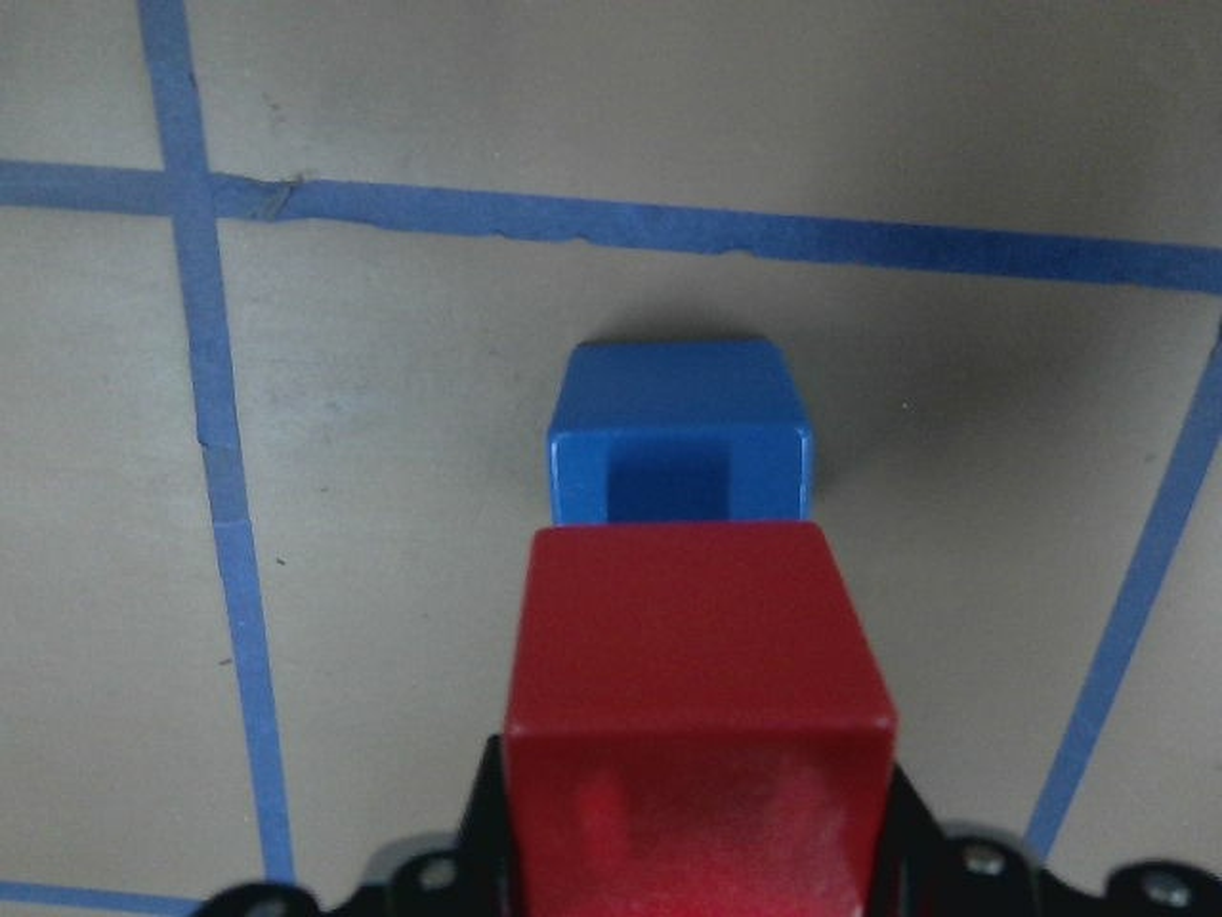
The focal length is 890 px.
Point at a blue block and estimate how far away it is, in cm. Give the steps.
Location: (678, 430)
Opposite edges: (548, 434), (810, 427)
Span in pixels = √((810 − 548)² + (434 − 427)²) = 262 px
Actual span ≈ 4.8 cm
Distance = focal length × actual span / span in pixels = 890 × 4.8 / 262 = 16.3 cm
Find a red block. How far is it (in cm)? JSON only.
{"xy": [697, 652], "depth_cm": 12.1}
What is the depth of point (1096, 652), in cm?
24.2
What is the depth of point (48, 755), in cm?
27.4
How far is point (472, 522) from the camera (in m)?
0.232
